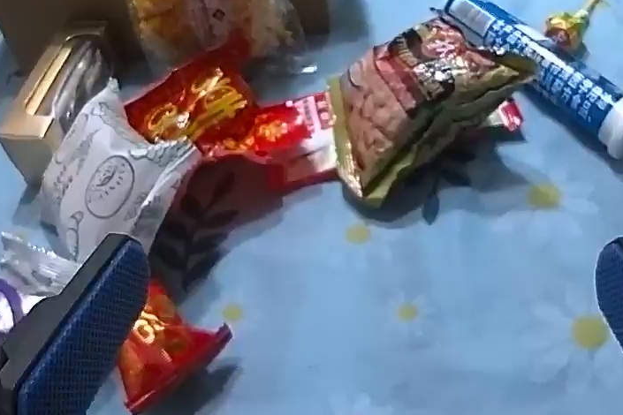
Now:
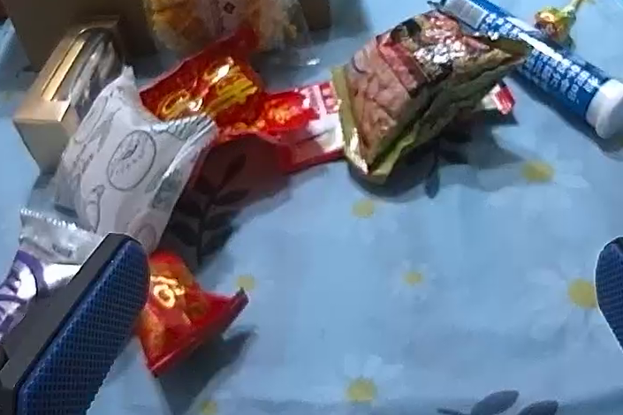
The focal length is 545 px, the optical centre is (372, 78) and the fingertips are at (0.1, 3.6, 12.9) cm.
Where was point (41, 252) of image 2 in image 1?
[20, 280]
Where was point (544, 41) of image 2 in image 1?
[555, 52]
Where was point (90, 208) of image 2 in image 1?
[69, 235]
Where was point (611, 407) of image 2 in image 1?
out of view
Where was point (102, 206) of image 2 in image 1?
[81, 233]
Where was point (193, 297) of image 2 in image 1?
[174, 333]
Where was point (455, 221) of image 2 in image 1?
[455, 249]
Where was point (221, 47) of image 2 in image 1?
[211, 56]
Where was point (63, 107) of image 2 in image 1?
[46, 122]
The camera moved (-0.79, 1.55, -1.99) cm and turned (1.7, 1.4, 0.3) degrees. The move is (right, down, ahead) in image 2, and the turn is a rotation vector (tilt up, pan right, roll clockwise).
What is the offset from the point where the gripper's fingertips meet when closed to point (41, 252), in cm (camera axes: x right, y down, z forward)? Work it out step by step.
Same point in image 1: (20, 280)
Lens distortion: too large to triangulate
Estimated depth ~ 19.4 cm
Right of the camera ~ -14.2 cm
Down from the camera ~ 7.4 cm
From the fingertips = (right, down, depth) - fingertips = (-14.2, 7.4, 19.4) - (0.1, 3.6, 12.9) = (-14.3, 3.8, 6.5) cm
Would closing now pinch that exact spot? no
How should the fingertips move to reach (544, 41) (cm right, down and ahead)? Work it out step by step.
Same point in image 1: (555, 52)
Lens distortion: small
Corrected for the turn = (555, 52) rotated by (-1.7, -1.4, -0.3) degrees = (540, 67)
Disparity in y = 67 - 41 = 26 px
Pixels from centre = 67 - 78 = -11 px
Depth = (focal length * move down - pixels from centre * move ahead) / disparity = (545 * 1.55 - (-11) * (-1.99)) / 26 = (844.75 - 21.89) / 26 = 822.86 / 26 = 31.6 cm
Right of the camera ~ 10.4 cm
Down from the camera ~ -2.2 cm
From the fingertips = (right, down, depth) - fingertips = (10.4, -2.2, 31.6) - (0.1, 3.6, 12.9) = (10.3, -5.8, 18.7) cm
Would closing now pinch that exact spot? no
